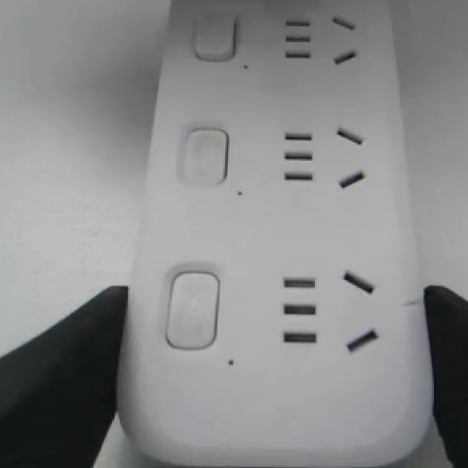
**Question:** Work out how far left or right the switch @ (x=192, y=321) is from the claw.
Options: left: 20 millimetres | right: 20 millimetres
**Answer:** left: 20 millimetres

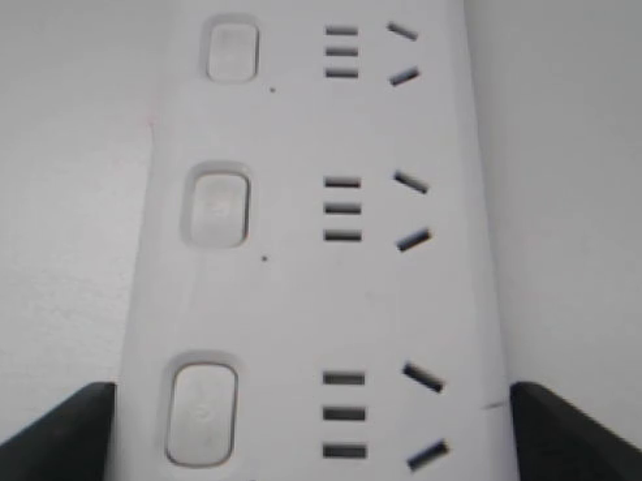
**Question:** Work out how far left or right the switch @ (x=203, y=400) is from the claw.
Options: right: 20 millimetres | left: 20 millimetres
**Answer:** left: 20 millimetres

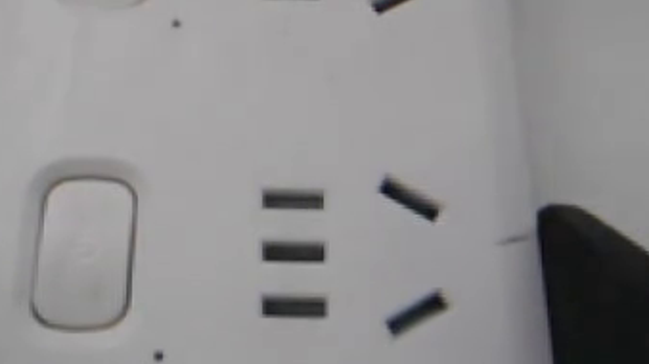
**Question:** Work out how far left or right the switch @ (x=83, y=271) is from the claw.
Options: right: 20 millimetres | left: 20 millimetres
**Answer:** left: 20 millimetres

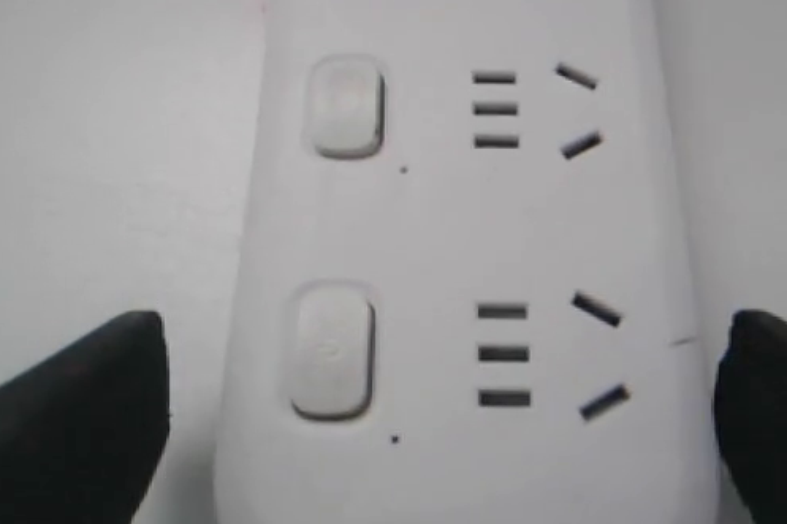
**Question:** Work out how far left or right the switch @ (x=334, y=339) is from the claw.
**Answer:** left: 17 millimetres

